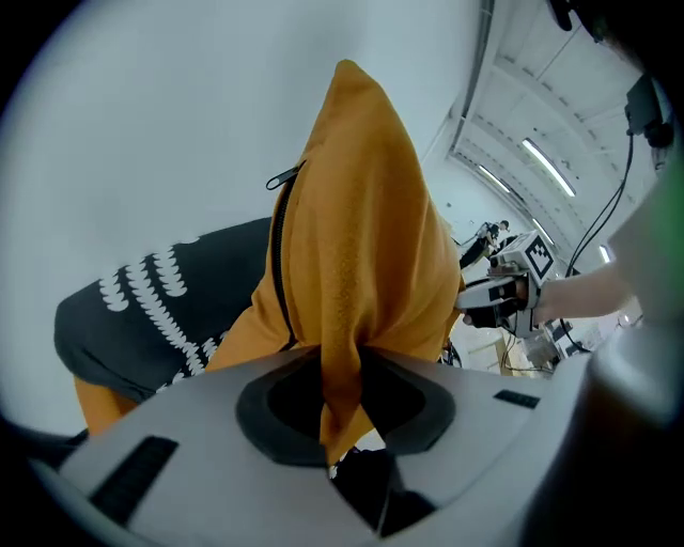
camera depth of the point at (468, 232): 503.8 centimeters.
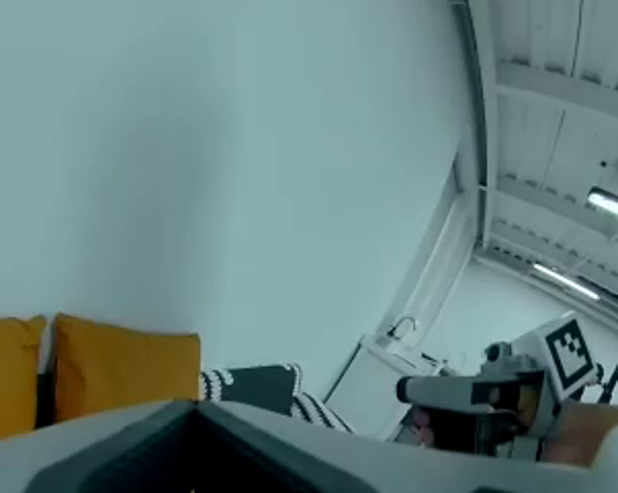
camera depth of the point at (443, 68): 161.3 centimeters.
